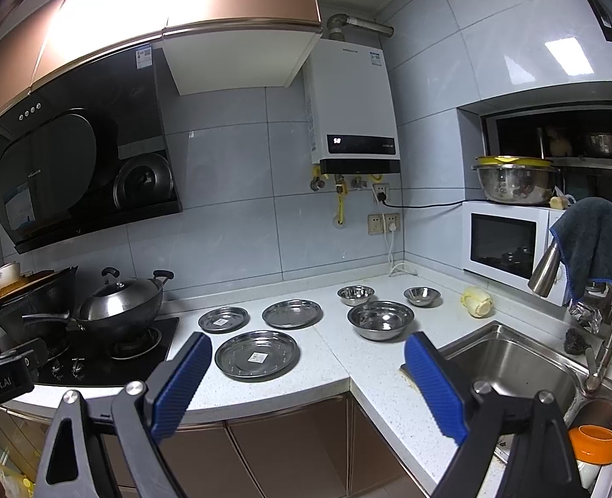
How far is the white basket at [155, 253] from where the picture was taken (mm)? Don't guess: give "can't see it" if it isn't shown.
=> can't see it
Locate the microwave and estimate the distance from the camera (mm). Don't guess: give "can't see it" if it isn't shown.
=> [506, 243], 584 millimeters
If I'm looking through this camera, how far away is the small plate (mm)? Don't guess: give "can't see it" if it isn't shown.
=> about 803 millimeters
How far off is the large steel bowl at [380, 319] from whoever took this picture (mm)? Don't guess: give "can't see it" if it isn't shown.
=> about 685 millimeters
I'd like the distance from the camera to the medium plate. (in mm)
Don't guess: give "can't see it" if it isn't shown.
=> about 805 millimeters
